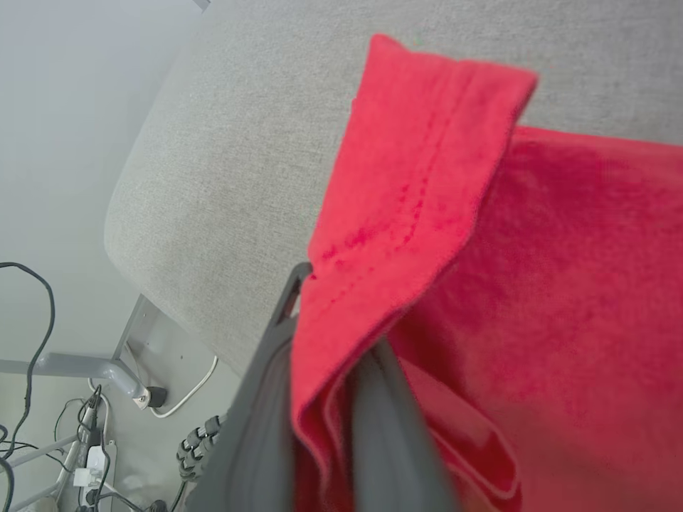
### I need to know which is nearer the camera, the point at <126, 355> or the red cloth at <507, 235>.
the red cloth at <507, 235>

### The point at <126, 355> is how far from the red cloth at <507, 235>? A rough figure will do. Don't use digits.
one thousand one hundred fifty-two millimetres

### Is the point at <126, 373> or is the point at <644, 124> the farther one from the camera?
the point at <126, 373>

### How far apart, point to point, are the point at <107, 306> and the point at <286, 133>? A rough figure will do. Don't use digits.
eight hundred eighteen millimetres

